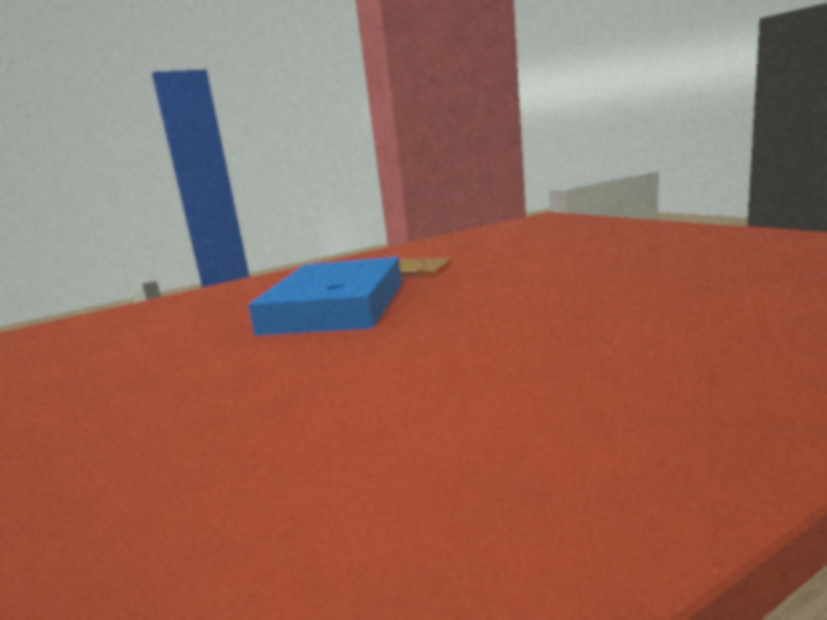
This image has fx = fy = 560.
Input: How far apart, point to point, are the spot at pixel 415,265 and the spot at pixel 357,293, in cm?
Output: 17.6 cm.
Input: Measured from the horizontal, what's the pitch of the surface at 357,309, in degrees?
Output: 90 deg.
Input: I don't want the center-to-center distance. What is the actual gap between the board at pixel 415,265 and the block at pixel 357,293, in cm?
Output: 1.9 cm.
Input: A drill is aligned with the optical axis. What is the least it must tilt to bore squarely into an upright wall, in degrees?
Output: 17 deg.
